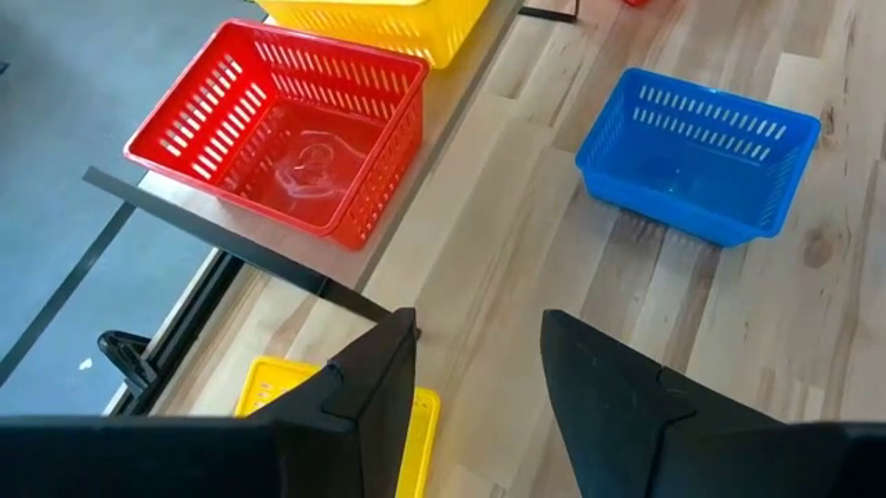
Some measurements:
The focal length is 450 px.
Q1. In the image, does the yellow basket @ (278, 374) appear to the left of the gripper? (Y/N)
A1. Y.

Q2. To be placed on the blue basket @ (694, 157), does the yellow basket @ (278, 374) have to go down or up in the frame?
A2. Up.

Q3. With the blue basket @ (694, 157) as the goal, is the required motion of the yellow basket @ (278, 374) to the left or to the right in the image?
A3. Right.

